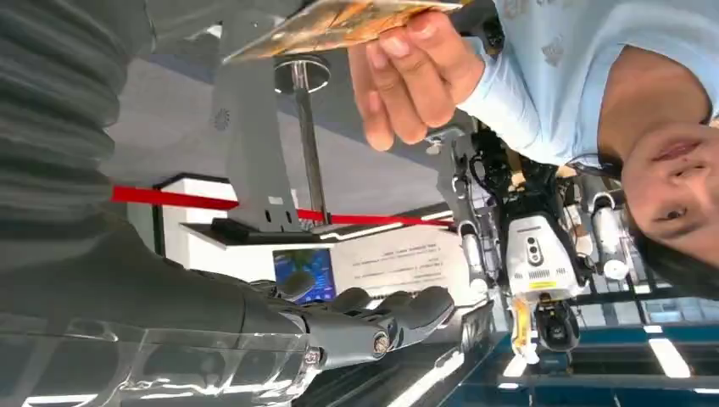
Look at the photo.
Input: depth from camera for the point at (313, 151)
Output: 202 cm
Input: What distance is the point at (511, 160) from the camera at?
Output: 190 cm
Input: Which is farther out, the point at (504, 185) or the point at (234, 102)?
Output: The point at (504, 185)
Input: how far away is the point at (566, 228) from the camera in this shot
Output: 167 cm
